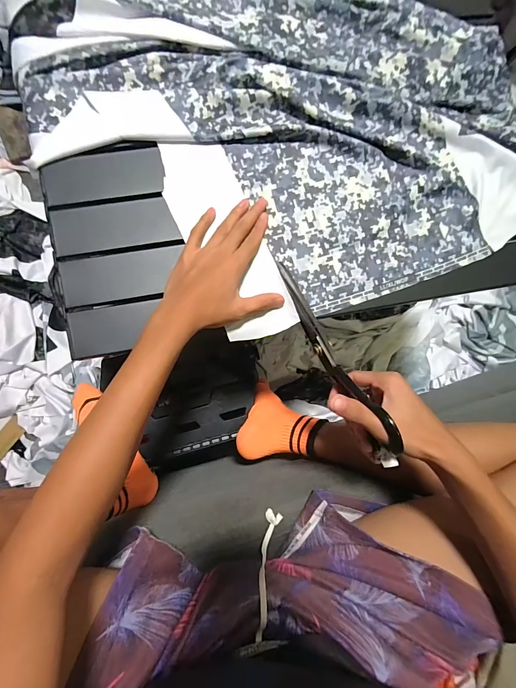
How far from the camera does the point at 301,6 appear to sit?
17.12 inches

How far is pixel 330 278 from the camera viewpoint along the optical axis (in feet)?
1.355

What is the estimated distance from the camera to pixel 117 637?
0.264 metres

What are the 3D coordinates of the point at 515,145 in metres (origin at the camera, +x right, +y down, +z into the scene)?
(0.315, -0.241, 0.474)

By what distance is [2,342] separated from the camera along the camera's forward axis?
667mm

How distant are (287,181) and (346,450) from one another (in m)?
0.361

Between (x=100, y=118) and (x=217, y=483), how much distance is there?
0.528 meters

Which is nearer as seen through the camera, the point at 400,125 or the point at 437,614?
the point at 437,614

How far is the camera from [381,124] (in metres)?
0.450

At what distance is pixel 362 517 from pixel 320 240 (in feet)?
1.175

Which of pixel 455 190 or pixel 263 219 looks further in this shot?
pixel 455 190

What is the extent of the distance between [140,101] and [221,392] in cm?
42.1

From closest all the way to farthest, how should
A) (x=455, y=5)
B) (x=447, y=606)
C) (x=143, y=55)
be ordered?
(x=447, y=606) → (x=143, y=55) → (x=455, y=5)

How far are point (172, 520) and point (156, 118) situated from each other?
0.511 m

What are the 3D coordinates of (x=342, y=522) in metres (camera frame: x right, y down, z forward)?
(0.098, 0.215, 0.385)

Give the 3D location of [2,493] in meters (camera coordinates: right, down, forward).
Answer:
(-0.274, 0.162, 0.310)

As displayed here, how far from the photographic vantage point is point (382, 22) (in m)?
0.459

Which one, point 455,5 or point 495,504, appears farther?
point 455,5

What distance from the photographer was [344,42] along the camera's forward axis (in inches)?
17.35

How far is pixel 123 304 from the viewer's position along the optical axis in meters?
0.383

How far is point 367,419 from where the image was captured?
0.312 metres

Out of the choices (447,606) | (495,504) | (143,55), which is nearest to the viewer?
(495,504)

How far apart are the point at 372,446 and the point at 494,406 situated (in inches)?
16.19
